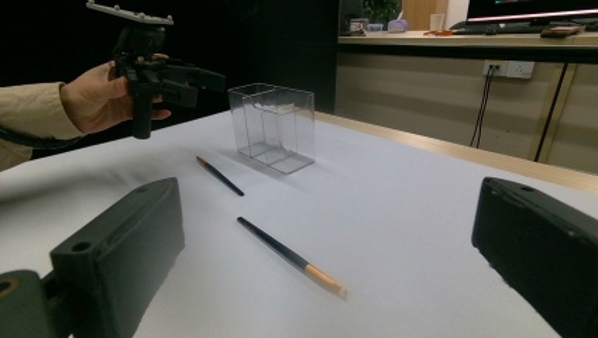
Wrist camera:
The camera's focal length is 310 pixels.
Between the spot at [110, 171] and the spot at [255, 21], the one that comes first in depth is the spot at [110, 171].
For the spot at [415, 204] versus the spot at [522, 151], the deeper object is the spot at [522, 151].
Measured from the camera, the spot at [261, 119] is 411 millimeters away.
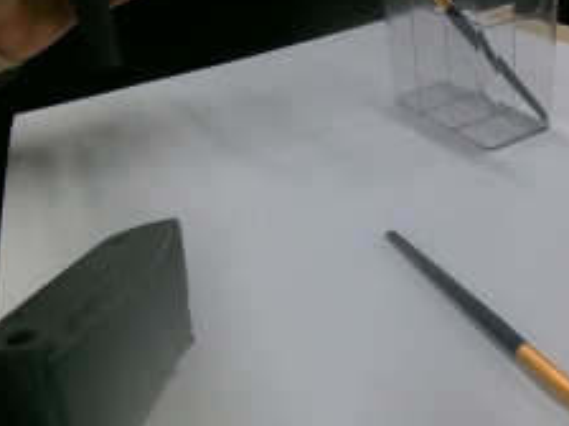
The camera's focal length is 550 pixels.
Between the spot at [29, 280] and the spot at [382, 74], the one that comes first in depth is the spot at [29, 280].
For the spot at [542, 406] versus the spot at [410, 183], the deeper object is the spot at [410, 183].
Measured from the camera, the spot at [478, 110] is 348 millimeters away.
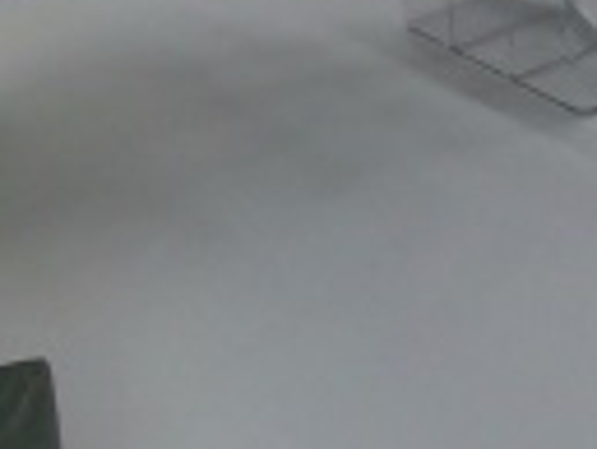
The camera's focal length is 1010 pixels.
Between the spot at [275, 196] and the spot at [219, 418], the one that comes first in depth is the spot at [219, 418].
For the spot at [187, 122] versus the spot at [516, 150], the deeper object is the spot at [187, 122].
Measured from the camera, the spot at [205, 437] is 252 millimeters away.
